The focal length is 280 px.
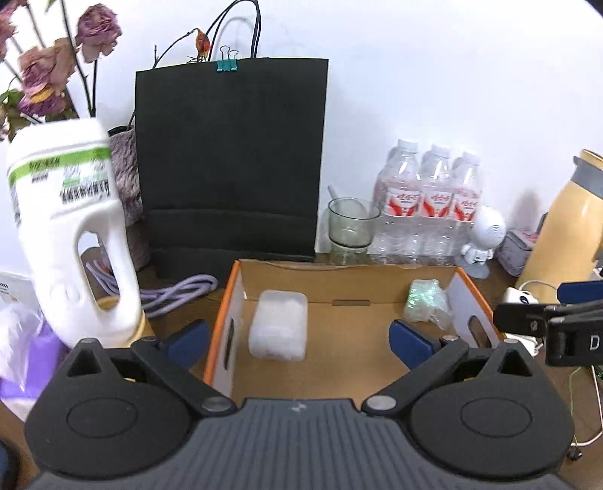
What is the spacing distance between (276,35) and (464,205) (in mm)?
406

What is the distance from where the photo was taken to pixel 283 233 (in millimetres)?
378

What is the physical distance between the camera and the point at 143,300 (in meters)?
0.371

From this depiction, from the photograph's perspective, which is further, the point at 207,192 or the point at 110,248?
the point at 207,192

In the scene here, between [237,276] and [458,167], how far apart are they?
39.8cm

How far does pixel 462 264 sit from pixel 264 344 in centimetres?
42.2

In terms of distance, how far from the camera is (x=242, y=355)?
0.315 metres

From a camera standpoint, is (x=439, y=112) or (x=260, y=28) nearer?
(x=260, y=28)

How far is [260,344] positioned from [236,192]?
19.0cm

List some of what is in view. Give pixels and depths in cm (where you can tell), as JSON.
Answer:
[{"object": "white translucent plastic case", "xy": [279, 326], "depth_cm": 30.8}, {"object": "white detergent jug", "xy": [71, 234], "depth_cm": 17.5}, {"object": "purple cable", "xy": [176, 292]}, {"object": "crumpled greenish plastic packet", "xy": [427, 299], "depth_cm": 34.2}, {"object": "glass", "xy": [352, 225]}, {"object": "black paper bag", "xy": [230, 161], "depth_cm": 32.9}]

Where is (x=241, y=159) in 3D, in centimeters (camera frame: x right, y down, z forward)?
(-7.1, -11.4, 32.7)

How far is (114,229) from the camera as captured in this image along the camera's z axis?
9.16 inches

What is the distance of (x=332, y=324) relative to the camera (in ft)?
1.208

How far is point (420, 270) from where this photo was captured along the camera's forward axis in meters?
0.375

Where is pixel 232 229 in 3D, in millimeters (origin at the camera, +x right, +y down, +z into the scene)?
(-91, -31, 377)

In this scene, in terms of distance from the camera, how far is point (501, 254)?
51.7 cm

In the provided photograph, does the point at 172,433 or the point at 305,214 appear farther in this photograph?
the point at 305,214

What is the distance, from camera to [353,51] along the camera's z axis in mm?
337
